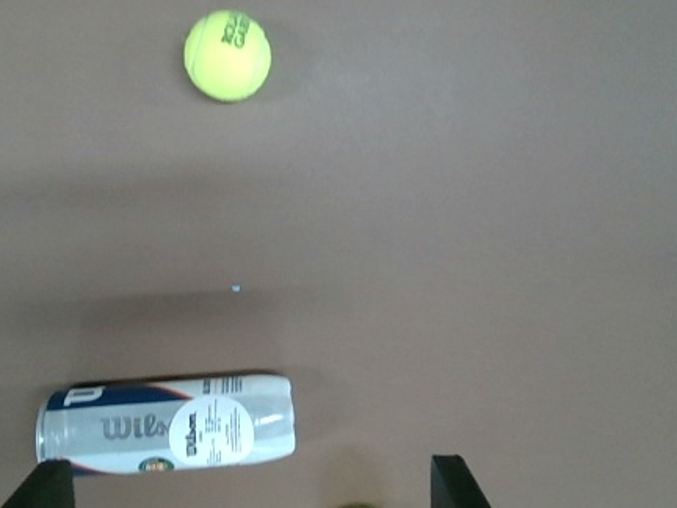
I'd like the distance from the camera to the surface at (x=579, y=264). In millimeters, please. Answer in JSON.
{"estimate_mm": 585}
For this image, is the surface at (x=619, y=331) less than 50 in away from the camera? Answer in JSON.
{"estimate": true}
